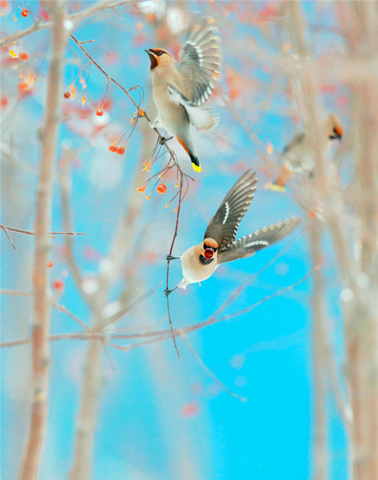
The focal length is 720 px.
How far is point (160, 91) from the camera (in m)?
0.954
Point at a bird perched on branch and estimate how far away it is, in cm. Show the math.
Location: (186, 85)
Opposite edges: (193, 167), (200, 19)
Apparent size = √((200 - 193)² + (167 - 19)²) = 148 px
Physical size ≈ 19.3 cm
Distance = focal length · physical size / apparent size = 720 · 19.3 / 148 = 93.9 cm
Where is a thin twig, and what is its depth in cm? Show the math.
Location: (168, 262)
Opposite edges: (178, 357), (181, 176)
Apparent size = √((181 - 178)² + (357 - 176)²) = 181 px
Physical size ≈ 21.1 cm
Distance = focal length · physical size / apparent size = 720 · 21.1 / 181 = 83.9 cm
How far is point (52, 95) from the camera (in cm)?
95.5
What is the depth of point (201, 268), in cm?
95.3
